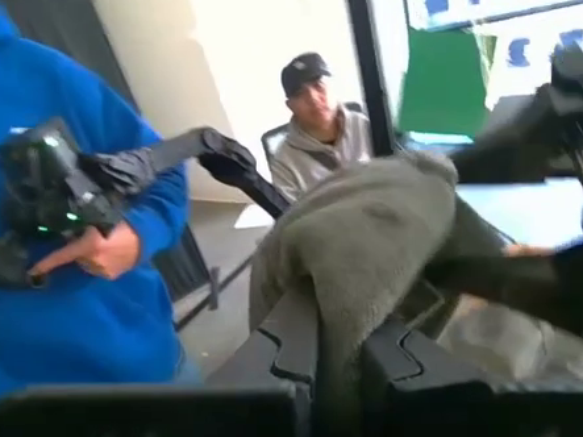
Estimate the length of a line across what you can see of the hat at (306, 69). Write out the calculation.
Physical span: about 14.8 cm
Opposite edges: (282, 83), (322, 61)
Span in pixels = sqrt((322 - 282)^2 + (83 - 61)^2) = 46 px
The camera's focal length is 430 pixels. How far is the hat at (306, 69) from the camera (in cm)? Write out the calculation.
Distance = focal length * physical span / span in pixels = 430 * 14.8 / 46 = 138.3 cm
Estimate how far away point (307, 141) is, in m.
1.548
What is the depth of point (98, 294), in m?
0.673
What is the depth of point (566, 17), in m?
2.228
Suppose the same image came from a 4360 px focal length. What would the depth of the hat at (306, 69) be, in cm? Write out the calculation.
Distance = focal length * physical span / span in pixels = 4360 * 14.8 / 46 = 1402.8 cm
